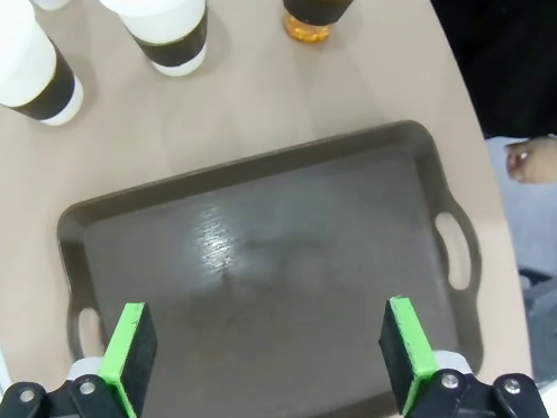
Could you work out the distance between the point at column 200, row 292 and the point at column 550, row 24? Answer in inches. About 19.8 in apart.
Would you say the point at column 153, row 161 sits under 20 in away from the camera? yes
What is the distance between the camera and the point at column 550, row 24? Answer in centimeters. It's about 37.4 cm away.
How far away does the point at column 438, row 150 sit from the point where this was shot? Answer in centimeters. It's about 39.5 cm away.
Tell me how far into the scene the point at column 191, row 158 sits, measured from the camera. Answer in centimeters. 40.1 cm, roughly.
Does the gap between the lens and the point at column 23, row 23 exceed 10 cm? yes
